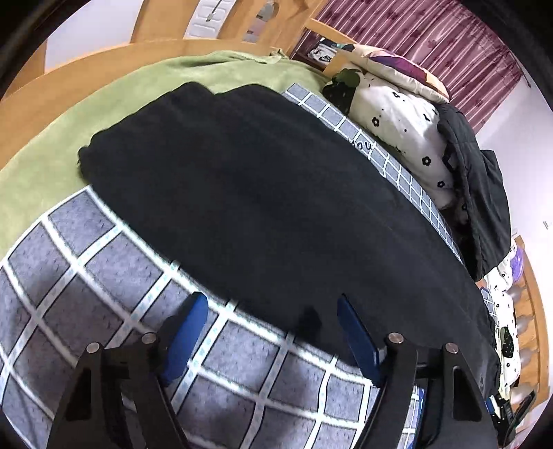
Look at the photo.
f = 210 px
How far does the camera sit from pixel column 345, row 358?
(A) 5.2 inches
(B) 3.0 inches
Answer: (A)
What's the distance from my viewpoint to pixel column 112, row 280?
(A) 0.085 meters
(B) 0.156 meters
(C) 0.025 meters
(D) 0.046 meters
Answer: (A)
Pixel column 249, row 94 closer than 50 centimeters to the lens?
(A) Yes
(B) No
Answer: (A)
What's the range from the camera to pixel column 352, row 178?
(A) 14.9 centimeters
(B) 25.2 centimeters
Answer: (B)
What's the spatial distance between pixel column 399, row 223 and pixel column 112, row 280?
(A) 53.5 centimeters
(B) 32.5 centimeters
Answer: (B)
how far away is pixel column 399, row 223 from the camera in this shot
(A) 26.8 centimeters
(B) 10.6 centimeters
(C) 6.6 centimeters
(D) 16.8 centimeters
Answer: (A)
